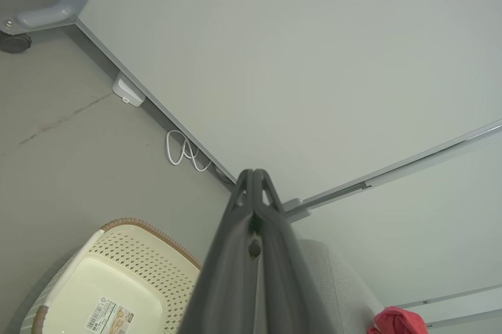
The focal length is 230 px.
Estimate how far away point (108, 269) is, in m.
0.454
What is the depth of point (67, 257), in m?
0.415
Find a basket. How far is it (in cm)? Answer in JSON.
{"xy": [118, 290], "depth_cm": 45.2}
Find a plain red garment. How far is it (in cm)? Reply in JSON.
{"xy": [395, 320], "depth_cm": 48.0}
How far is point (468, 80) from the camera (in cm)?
61.3
